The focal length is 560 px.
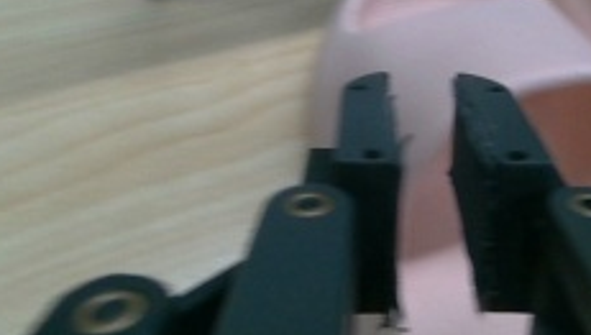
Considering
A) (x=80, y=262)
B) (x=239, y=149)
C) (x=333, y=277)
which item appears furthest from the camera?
(x=239, y=149)

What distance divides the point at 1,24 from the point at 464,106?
0.749 ft

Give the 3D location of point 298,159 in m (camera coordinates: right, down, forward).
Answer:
(0.002, -0.003, 0.224)

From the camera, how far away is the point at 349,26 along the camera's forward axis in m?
0.213

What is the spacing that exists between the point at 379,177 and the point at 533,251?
0.026 m

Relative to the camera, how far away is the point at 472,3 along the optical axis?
7.47 inches

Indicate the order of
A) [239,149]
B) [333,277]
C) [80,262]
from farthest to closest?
[239,149] → [80,262] → [333,277]

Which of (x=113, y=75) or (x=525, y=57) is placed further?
(x=113, y=75)

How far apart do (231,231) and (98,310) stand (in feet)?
0.466

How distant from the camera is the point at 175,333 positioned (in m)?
0.066

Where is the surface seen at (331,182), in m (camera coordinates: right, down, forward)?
(0.006, 0.002, 0.085)

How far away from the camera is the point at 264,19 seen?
266 millimetres

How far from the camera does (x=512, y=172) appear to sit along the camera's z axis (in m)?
0.079

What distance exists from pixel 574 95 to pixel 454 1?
97 millimetres

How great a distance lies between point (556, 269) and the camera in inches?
2.80

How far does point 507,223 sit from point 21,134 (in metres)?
0.200

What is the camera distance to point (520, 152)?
0.082 meters

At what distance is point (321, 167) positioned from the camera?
9.2 cm

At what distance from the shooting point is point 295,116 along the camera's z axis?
236mm

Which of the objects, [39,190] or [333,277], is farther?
[39,190]

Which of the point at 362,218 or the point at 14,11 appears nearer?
the point at 362,218

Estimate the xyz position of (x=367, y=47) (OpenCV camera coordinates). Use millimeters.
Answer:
(26, -43, 194)
